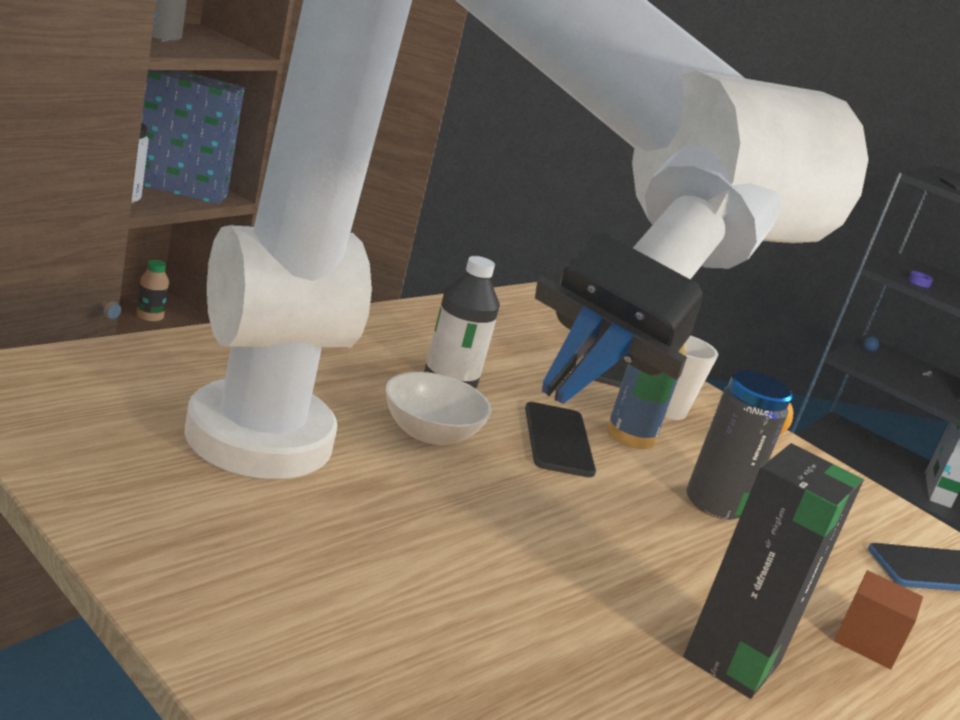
(1) I need the length of the box at (x=771, y=567). Use inches. Say it as you would aloud.
Solution: Eight inches
(2) Could you tell me whether the box at (x=771, y=567) would fit into a gap 6 inches wide?
Solution: Yes
(3) In the real world, how long is the bottle at (x=465, y=324)? Use inches. Say it as you would aloud.
Solution: Six inches
